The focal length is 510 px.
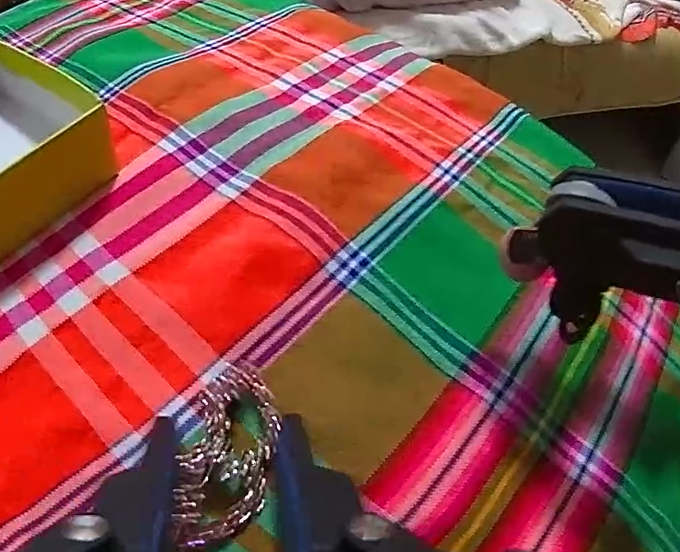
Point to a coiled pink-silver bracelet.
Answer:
[233, 459]

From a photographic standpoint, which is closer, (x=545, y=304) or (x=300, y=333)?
(x=300, y=333)

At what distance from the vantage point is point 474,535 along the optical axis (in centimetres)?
11.9

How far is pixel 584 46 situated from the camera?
0.664 metres

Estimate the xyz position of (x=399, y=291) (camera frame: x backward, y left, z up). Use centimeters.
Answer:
(-15.9, -1.9, -0.5)

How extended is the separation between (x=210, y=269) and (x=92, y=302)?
0.123 feet

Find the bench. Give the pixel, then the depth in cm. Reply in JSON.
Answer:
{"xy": [397, 196], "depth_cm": 18.3}

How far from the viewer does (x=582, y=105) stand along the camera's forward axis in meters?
0.771

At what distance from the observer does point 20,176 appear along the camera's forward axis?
0.130 m

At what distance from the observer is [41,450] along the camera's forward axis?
110 mm

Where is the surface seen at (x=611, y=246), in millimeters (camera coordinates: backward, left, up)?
(-106, -64, 7)

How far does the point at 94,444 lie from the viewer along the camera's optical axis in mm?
114

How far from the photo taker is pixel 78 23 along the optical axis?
0.781ft

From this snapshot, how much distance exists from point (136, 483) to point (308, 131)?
15.1cm

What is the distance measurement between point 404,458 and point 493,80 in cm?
61.1

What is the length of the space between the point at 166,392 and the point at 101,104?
9.5cm

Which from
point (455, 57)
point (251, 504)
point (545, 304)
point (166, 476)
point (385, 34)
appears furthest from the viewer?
point (455, 57)

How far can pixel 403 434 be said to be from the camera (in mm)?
133

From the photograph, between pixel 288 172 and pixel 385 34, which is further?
pixel 385 34
